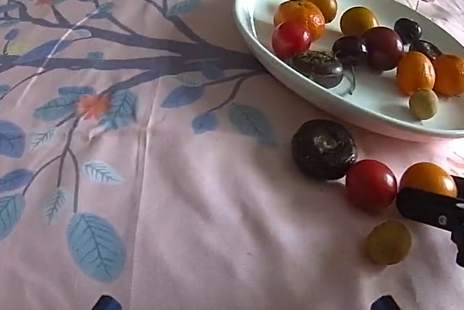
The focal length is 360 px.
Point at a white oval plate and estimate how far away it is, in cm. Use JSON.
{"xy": [387, 104], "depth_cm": 26.8}
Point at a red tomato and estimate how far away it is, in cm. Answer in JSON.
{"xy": [370, 181], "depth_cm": 19.5}
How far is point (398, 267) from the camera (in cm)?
19.1
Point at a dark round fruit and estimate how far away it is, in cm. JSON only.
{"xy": [321, 146], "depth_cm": 21.2}
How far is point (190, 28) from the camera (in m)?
0.302
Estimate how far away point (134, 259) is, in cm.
17.2
